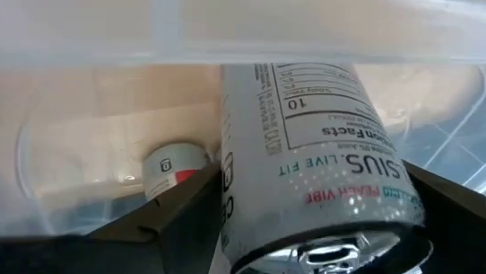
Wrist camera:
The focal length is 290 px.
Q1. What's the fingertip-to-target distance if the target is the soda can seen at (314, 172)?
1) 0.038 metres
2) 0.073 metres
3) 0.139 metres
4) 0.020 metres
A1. 1

